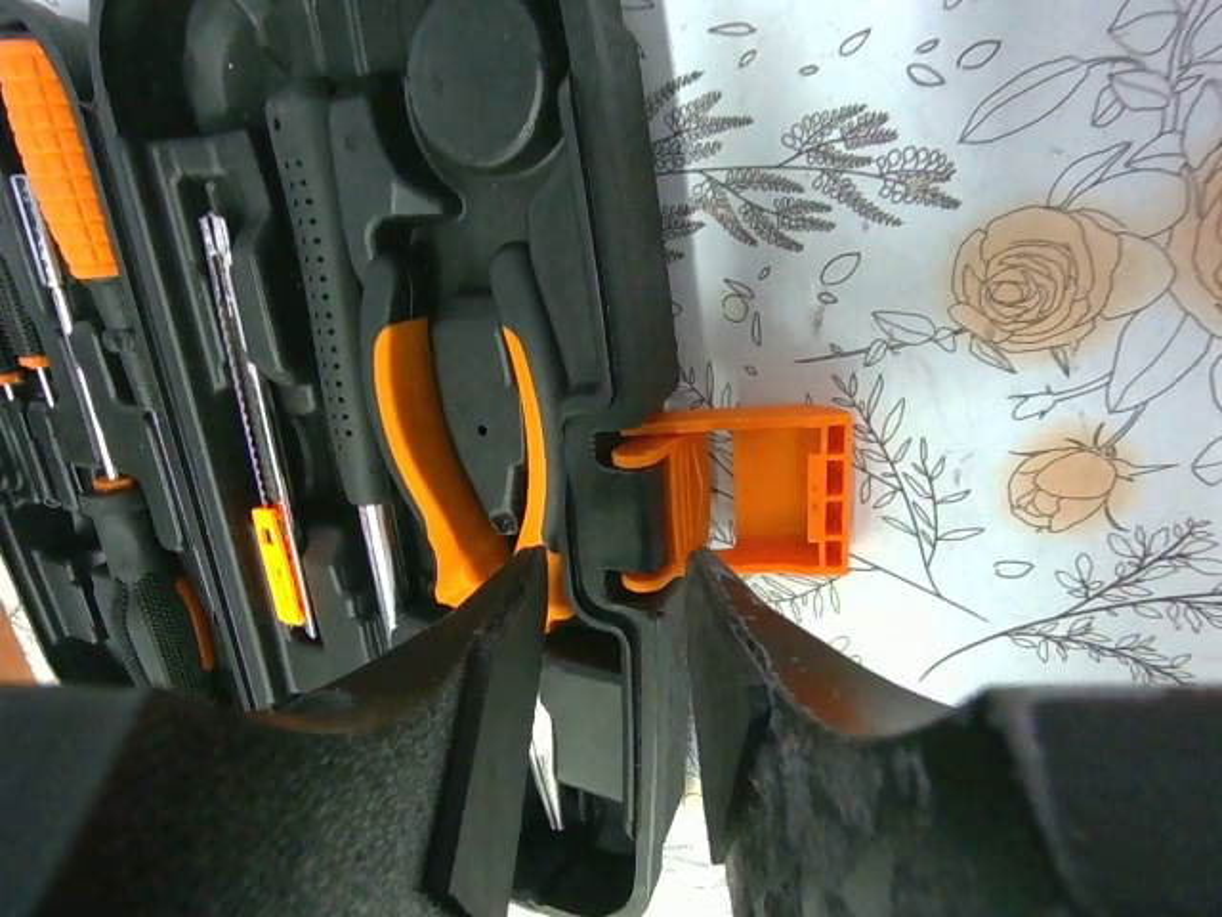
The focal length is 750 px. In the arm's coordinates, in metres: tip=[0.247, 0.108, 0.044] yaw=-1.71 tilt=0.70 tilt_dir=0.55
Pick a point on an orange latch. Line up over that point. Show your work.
Orange latch: at (791, 449)
Going straight down, the gripper lands at: (631, 546)
Gap right in the image ≈ 0.024 m
Gap up in the image ≈ 0.016 m
Image right, in the arm's axes = (cos(yaw), sin(yaw)) = (cos(-1.71), sin(-1.71)) = (-0.139, -0.990)
Image up, in the arm's axes = (-sin(yaw), cos(yaw)) = (0.990, -0.139)
Move = gap right × image right + gap up × image up = 0.024 × (-0.139, -0.990) + 0.016 × (0.990, -0.139) = (0.013, -0.026) m
New position = tip + move = (0.247, 0.108) + (0.013, -0.026) = (0.260, 0.082) m
Distance to move = √(0.013² + (-0.026)²) = 0.029 m
Lined up before moving (within 0.02 m)? 0.029 ≥ 0.02, so no
